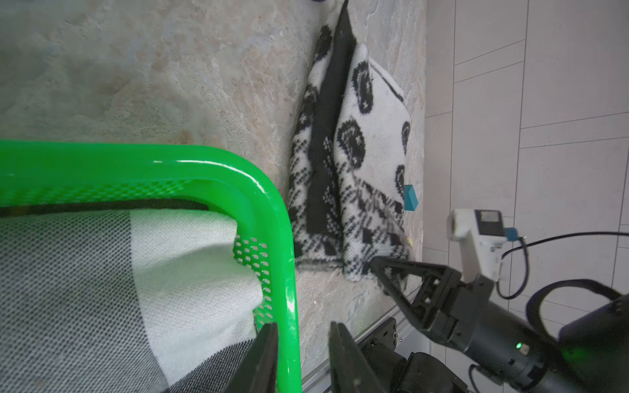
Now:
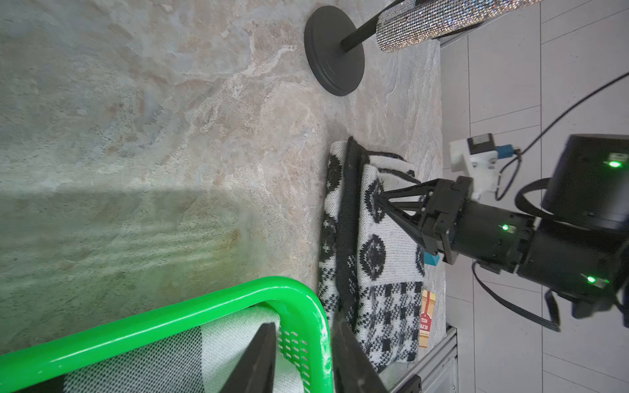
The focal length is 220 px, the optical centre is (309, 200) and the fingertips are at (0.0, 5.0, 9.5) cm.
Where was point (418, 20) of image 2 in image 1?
out of view
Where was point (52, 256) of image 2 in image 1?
out of view
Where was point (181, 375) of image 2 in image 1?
[100, 262]
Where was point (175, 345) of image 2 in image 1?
[91, 225]
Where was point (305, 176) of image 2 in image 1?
[272, 87]
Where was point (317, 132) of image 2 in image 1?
[286, 37]
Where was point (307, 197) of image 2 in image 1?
[274, 112]
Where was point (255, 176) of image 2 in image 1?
[208, 72]
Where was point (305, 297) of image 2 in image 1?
[261, 185]
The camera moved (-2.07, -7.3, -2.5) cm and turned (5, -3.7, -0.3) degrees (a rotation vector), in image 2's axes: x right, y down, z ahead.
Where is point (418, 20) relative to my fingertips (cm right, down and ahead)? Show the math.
In image 1: out of view, so can't triangulate
Depth ≈ 21.0 cm
Right of the camera ≈ 10.5 cm
Down from the camera ≈ -16.2 cm
Offset = (right, down, depth) - fingertips = (10.5, -16.2, 21.0) - (0.0, 5.0, 9.5) = (10.5, -21.2, 11.5) cm
Is that point where the fingertips would close? no
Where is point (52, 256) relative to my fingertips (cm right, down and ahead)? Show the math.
In image 1: out of view, so can't triangulate
Depth ≈ 16.1 cm
Right of the camera ≈ -18.9 cm
Down from the camera ≈ 3.9 cm
Offset = (right, down, depth) - fingertips = (-18.9, 3.9, 16.1) - (0.0, 5.0, 9.5) = (-18.9, -1.1, 6.6) cm
Is that point where the fingertips would close? no
